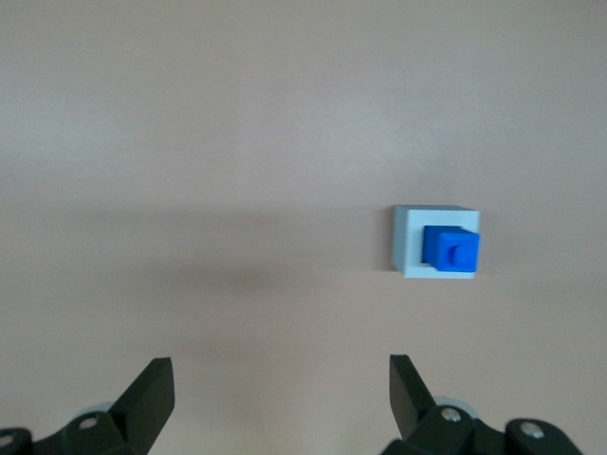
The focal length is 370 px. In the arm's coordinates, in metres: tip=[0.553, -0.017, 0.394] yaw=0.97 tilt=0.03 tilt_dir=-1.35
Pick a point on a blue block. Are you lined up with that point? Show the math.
Blue block: pixel (450, 250)
Where the gripper would land: (308, 223)
Error right in the picture ≈ 0.166 m
Error up in the picture ≈ -0.016 m
Picture right, in the arm's axes = (cos(yaw), sin(yaw)) = (cos(0.97), sin(0.97)) = (0.565, 0.825)
Picture up, in the arm's axes = (-sin(yaw), cos(yaw)) = (-0.825, 0.565)
Move = error right × picture right + error up × picture up = 0.166 × (0.565, 0.825) + (-0.016) × (-0.825, 0.565) = (0.107, 0.128) m
Goal = tip + move = (0.553, -0.017) + (0.107, 0.128) = (0.660, 0.111) m
Length of the move = √(0.107² + 0.128²) = 0.167 m
Lined up (within 0.02 m)? 0.167 ≥ 0.02, so no
